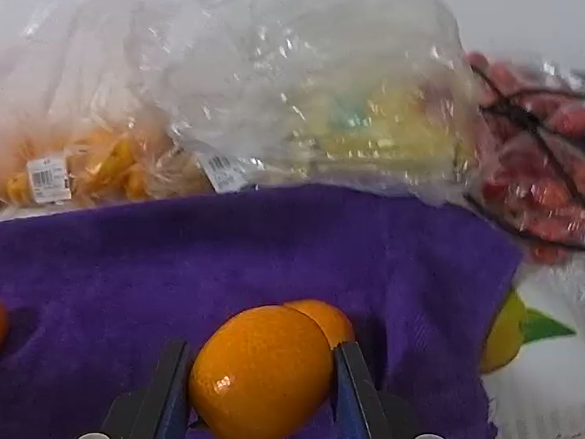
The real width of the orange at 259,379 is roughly thirty-five millimetres.
